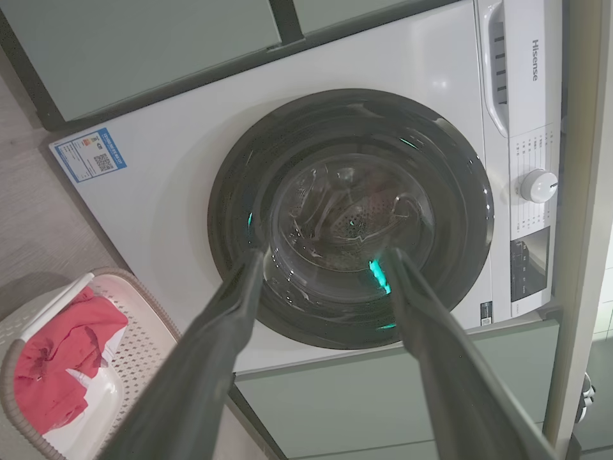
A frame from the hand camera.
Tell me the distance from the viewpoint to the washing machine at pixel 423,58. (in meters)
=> Its depth is about 0.42 meters.
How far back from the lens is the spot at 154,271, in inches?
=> 27 inches from the camera.
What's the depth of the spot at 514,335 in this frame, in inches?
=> It's 26 inches away.
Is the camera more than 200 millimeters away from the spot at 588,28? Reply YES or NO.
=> YES
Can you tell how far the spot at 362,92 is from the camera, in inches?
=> Its depth is about 17 inches.
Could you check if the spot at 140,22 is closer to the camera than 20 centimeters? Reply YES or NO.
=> NO
